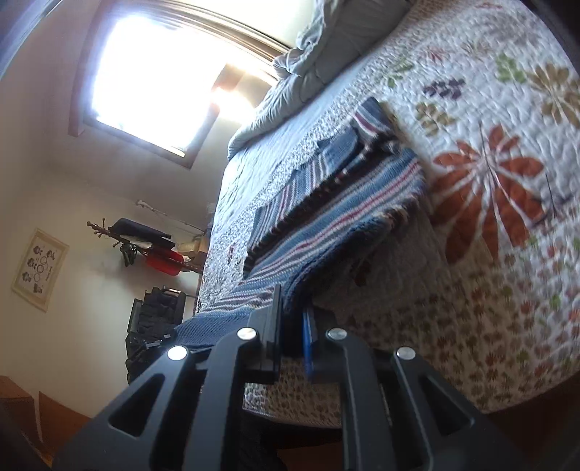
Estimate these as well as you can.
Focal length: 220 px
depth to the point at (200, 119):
1.94 m
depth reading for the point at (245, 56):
1.35 m
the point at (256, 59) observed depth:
1.39 m
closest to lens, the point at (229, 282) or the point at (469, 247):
the point at (469, 247)
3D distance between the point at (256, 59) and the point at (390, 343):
2.02 m
